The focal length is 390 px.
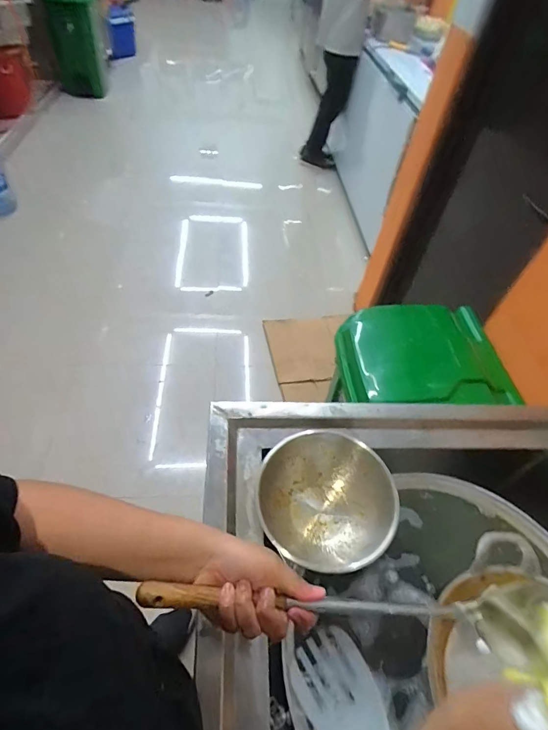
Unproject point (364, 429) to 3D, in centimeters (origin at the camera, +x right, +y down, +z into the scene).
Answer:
(15.2, 10.8, 65.6)

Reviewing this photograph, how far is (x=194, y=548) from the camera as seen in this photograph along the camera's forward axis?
37.0 centimetres

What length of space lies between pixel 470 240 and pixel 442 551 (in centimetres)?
134.4

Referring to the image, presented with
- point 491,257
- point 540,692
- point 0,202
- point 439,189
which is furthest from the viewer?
point 0,202

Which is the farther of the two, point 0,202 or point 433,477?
point 0,202

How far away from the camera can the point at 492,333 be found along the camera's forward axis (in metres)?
0.954

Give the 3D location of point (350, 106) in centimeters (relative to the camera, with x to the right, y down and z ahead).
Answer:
(47.6, -161.8, 244.5)

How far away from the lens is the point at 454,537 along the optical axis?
619 mm

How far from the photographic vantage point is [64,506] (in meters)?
0.367

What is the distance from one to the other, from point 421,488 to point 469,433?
0.407 feet

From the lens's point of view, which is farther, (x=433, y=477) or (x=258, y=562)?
(x=433, y=477)

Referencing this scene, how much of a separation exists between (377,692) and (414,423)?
14.39 inches

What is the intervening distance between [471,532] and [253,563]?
1.410ft

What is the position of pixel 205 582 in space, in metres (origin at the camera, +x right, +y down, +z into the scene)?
(-0.063, 0.202, 0.362)

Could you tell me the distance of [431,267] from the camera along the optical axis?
5.443ft

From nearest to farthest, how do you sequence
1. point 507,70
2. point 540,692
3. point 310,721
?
1. point 540,692
2. point 310,721
3. point 507,70

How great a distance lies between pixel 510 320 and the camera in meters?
0.924

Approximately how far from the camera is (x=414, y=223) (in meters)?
1.554

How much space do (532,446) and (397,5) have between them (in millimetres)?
2590

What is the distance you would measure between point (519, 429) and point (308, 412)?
365 mm

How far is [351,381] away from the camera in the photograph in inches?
34.62

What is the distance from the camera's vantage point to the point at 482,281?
1613 millimetres

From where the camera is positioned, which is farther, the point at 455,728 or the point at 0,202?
the point at 0,202
